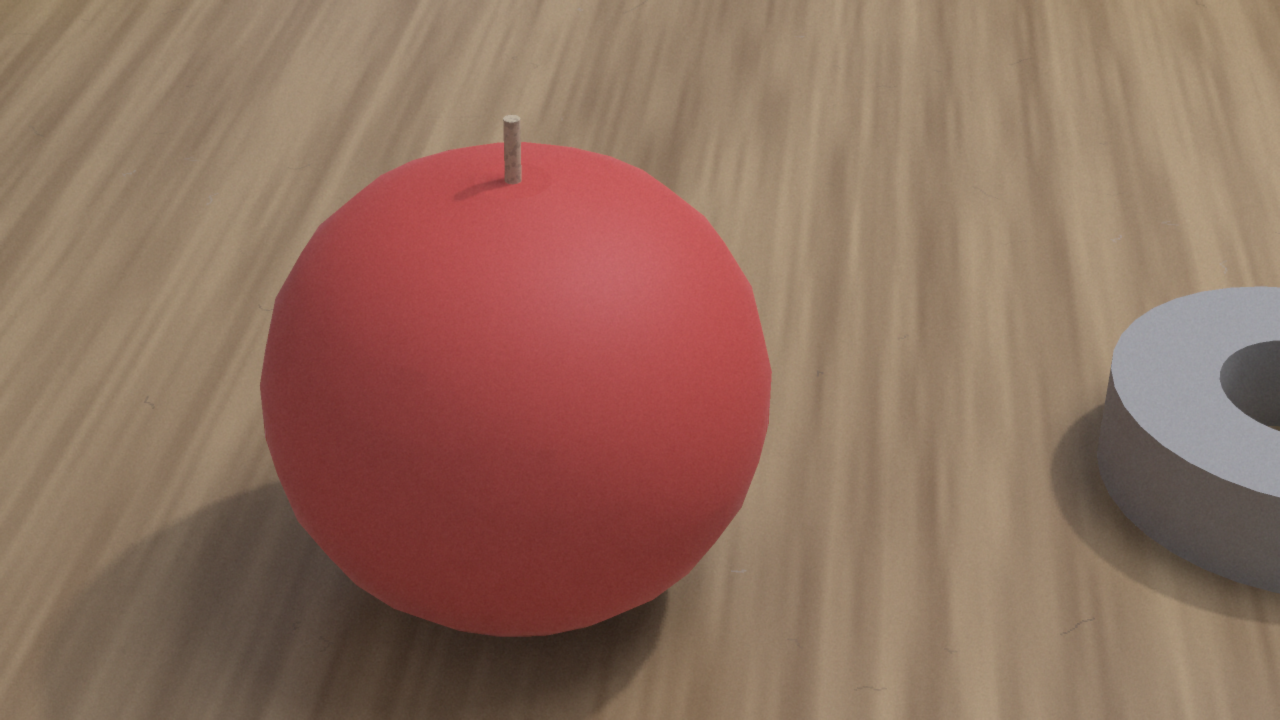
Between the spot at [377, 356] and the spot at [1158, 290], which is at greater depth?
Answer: the spot at [1158, 290]
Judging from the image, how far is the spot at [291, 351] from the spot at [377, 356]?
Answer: 19mm
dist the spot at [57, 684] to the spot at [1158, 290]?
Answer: 233mm
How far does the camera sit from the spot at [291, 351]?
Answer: 304mm
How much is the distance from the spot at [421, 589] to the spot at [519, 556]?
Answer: 18mm
